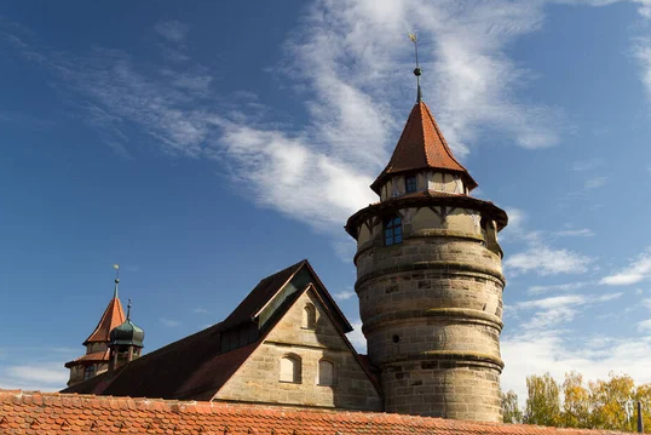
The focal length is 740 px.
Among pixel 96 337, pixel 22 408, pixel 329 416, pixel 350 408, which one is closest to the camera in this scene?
pixel 22 408

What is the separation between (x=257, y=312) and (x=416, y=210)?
6002 mm

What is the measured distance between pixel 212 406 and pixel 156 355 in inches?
669

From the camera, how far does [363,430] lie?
47.1 feet

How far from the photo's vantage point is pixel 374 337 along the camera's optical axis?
23.3 meters

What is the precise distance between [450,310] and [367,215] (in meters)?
4.33

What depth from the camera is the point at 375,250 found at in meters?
23.7

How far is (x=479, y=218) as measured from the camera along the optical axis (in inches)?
929

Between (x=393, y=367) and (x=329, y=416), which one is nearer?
(x=329, y=416)

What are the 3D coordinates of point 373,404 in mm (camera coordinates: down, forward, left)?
(5500, 21860, -1412)

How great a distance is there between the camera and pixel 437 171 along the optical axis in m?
24.2

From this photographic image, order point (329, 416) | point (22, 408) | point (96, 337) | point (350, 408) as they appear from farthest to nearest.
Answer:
1. point (96, 337)
2. point (350, 408)
3. point (329, 416)
4. point (22, 408)

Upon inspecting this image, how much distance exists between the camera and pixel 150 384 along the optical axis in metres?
25.4

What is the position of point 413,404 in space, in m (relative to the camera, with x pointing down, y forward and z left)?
(5.42, 21.51, -2.55)

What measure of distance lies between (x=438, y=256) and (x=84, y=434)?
13264mm

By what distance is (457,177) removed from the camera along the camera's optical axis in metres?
24.5

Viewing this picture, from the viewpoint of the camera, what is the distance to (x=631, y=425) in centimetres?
4482

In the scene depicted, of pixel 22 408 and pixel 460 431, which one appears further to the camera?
pixel 460 431

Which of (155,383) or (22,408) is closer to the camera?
(22,408)

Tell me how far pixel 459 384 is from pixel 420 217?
205 inches

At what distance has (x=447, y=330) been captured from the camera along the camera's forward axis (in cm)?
2199

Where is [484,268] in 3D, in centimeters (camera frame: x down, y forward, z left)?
(158, 2295, -493)

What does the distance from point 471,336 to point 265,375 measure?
637 cm
